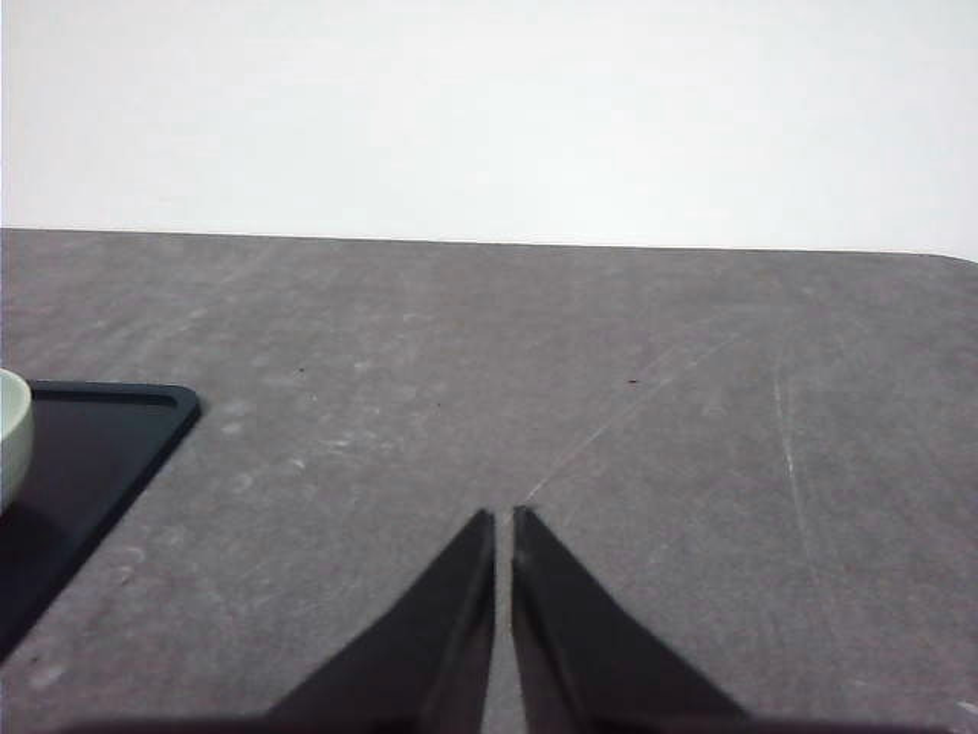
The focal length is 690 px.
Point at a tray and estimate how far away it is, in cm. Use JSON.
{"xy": [90, 442], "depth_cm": 38.5}
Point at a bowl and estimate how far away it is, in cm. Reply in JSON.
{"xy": [11, 427], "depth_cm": 29.2}
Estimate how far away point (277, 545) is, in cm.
32.2
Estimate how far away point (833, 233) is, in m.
0.70
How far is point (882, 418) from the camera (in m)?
0.43
